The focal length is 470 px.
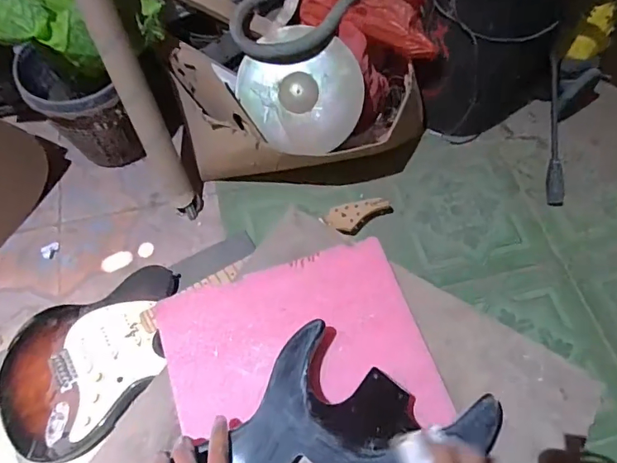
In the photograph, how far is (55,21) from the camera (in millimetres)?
941

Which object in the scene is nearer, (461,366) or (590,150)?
(461,366)

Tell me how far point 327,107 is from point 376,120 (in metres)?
0.176

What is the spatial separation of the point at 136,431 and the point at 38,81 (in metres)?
0.899

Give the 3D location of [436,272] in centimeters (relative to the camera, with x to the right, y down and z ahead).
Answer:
(30.3, 9.7, 111.0)

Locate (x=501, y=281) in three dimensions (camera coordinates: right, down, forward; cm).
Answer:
(46.3, 12.0, 111.5)

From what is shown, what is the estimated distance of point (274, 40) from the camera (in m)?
1.085

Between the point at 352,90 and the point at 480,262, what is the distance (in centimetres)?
50.8

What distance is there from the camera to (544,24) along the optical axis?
3.653 feet

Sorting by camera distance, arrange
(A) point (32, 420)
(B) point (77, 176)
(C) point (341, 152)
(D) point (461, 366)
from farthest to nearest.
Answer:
(B) point (77, 176), (C) point (341, 152), (A) point (32, 420), (D) point (461, 366)

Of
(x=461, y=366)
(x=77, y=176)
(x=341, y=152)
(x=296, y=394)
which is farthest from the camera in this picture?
(x=77, y=176)

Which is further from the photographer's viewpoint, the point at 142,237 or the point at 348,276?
the point at 142,237

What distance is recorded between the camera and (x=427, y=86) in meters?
1.264

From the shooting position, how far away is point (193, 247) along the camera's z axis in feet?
3.896

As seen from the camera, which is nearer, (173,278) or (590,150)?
(173,278)

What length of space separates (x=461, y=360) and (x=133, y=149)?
37.41 inches

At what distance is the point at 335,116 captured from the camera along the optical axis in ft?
3.652

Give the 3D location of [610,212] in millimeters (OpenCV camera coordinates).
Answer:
(774, -47, 1190)

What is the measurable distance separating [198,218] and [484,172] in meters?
0.767

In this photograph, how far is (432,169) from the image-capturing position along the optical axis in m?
1.284

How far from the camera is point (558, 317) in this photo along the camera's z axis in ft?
3.572

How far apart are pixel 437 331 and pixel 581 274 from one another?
2.227 feet

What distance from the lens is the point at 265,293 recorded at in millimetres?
671
